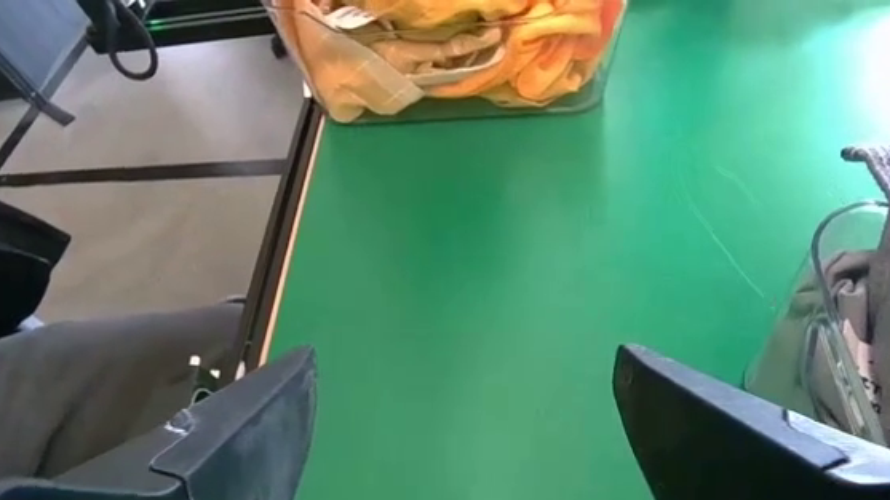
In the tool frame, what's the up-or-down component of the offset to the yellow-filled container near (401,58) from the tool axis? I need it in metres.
0.080 m up
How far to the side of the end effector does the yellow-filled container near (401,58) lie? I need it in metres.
0.032 m left
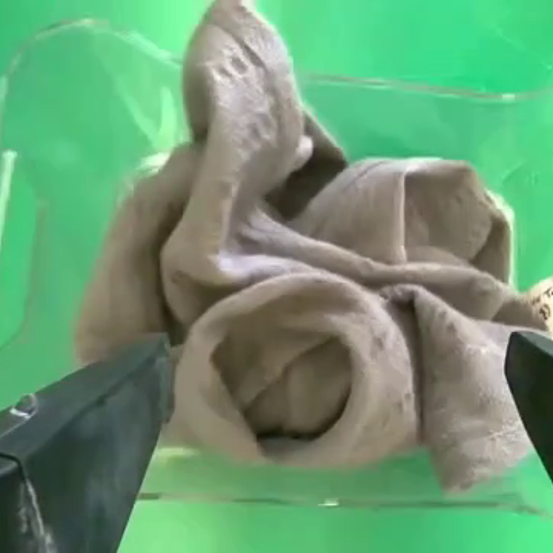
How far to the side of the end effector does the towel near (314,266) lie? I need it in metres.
0.008 m left
